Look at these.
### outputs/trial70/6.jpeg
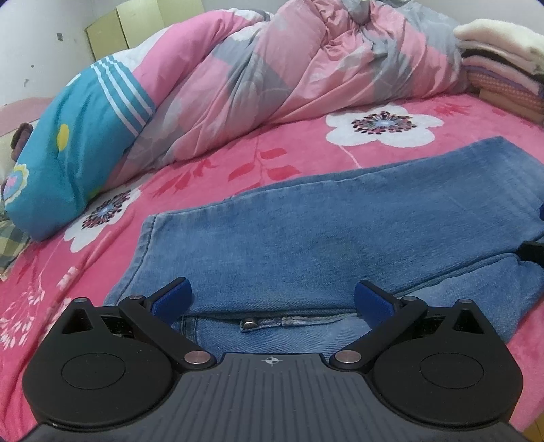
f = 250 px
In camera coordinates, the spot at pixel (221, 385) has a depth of 2 inches.
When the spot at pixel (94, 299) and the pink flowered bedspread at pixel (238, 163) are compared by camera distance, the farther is the pink flowered bedspread at pixel (238, 163).
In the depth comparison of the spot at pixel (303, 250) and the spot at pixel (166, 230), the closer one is the spot at pixel (303, 250).
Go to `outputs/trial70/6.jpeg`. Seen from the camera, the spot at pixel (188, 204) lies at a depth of 14 inches.
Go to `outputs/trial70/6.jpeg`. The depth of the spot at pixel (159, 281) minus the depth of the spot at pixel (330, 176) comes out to -3 inches.
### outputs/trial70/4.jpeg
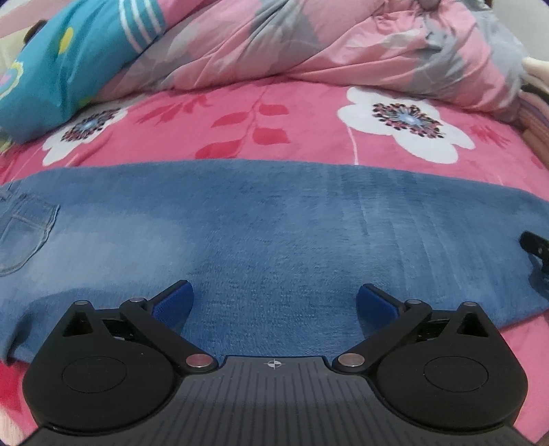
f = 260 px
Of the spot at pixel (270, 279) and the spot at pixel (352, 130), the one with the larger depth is the spot at pixel (352, 130).
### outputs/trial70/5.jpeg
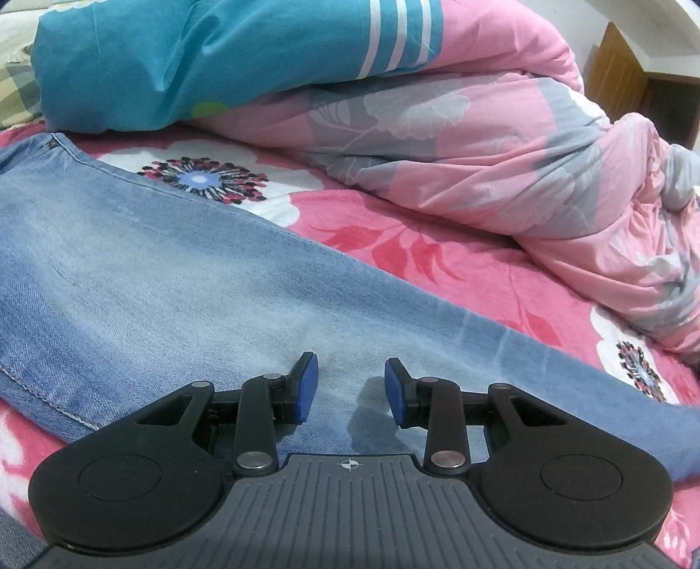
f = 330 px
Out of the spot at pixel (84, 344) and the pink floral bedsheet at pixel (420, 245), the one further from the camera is the pink floral bedsheet at pixel (420, 245).
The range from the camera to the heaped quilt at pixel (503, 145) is 13 inches.
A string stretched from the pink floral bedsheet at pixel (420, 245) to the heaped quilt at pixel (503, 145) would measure 6 inches.
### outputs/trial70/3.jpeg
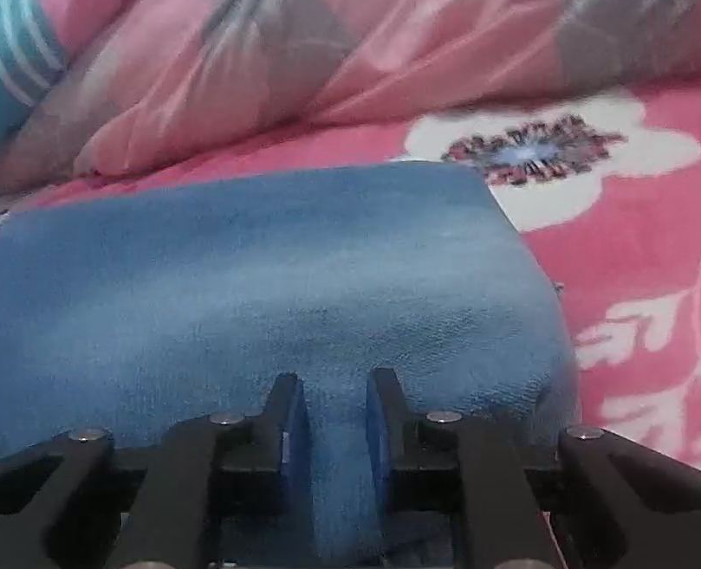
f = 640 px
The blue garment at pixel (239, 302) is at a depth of 7 inches.
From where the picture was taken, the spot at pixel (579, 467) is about 3 inches away.
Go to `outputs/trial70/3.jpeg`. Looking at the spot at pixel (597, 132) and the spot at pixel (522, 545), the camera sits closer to the spot at pixel (522, 545).
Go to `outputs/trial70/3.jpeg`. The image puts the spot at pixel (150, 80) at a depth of 23 inches.
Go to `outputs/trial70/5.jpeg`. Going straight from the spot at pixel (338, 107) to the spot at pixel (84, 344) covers 12 inches.
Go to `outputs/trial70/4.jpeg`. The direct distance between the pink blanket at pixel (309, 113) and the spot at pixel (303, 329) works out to 12 inches.
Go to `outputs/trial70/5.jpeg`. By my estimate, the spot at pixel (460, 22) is 10 inches from the camera.
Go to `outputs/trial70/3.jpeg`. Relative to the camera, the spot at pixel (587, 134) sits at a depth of 17 inches.
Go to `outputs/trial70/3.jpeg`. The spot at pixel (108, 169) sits 24 inches from the camera.
